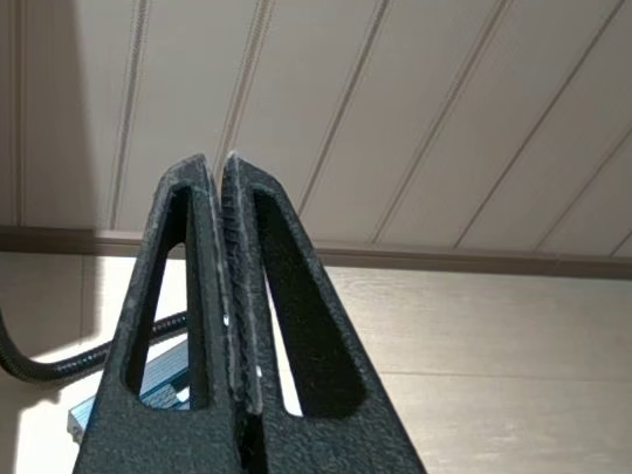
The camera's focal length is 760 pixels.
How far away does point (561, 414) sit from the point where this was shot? roughly 1.069 meters
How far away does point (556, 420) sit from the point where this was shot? roughly 1.062 meters
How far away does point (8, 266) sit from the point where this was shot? roughly 0.943 meters
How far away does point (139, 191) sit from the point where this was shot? roughly 0.969 meters
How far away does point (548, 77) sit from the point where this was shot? roughly 0.940 meters
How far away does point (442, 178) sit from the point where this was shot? roughly 1.056 meters
